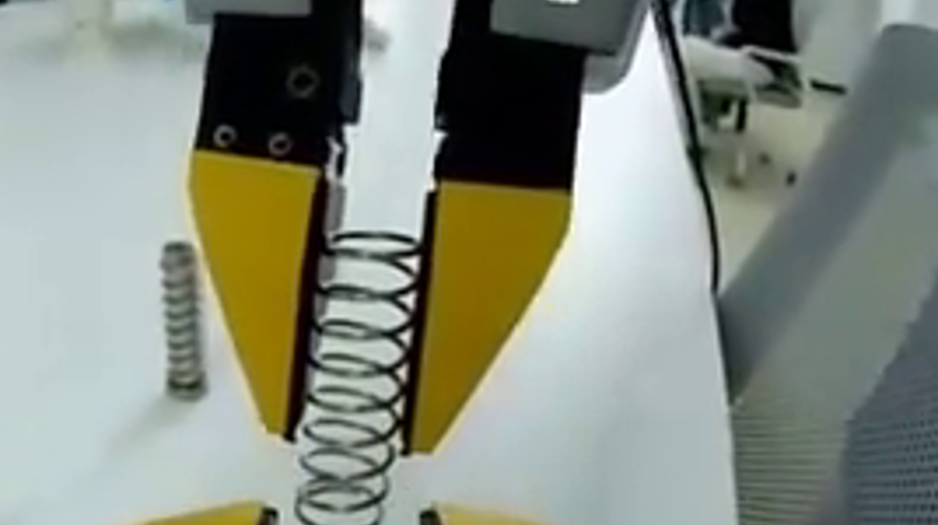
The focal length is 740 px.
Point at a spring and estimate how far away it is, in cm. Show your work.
Position in the image: (358, 348)
Endpoints: (307, 379), (408, 389)
Apparent size = sqrt((408 - 307)**2 + (389 - 379)**2) = 101 px
Actual size ~ 1.6 cm
Depth = focal length * actual size / apparent size = 740 * 1.6 / 101 = 11.7 cm
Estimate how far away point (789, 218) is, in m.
0.321
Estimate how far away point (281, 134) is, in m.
0.111
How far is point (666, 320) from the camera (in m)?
0.325
